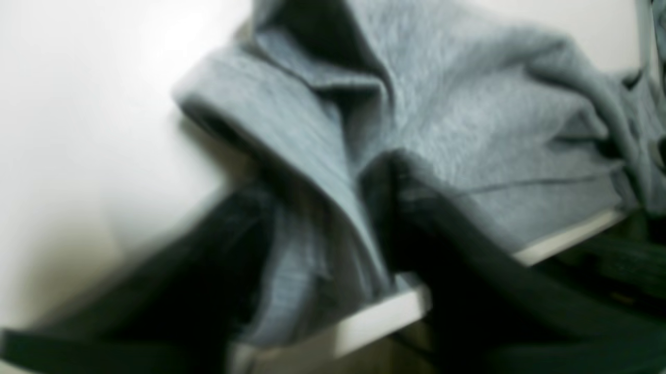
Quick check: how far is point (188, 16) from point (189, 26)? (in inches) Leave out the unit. 0.1
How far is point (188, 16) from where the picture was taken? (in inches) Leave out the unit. 3.5
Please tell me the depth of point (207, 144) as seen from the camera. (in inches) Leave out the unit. 3.8
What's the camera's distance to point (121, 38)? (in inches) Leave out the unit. 3.2
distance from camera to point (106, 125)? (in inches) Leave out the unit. 3.3
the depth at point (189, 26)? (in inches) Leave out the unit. 3.5
